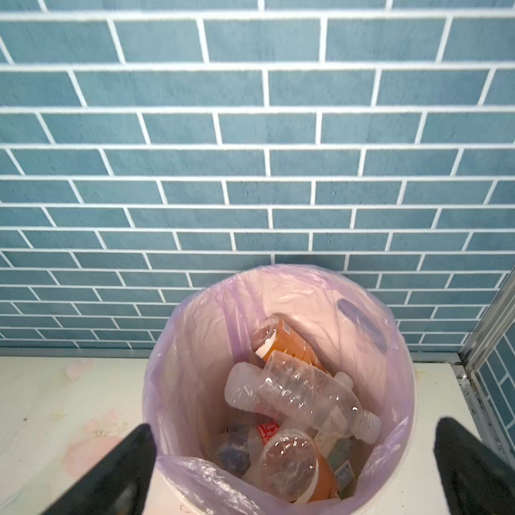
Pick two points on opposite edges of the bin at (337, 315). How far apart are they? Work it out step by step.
Real span ~ 24.8 cm
Edges: (144, 389), (414, 389)
Span in pixels = 414 - 144 = 270 px
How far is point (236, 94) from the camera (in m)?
0.333
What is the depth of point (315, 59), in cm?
31.4
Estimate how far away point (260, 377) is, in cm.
39.7
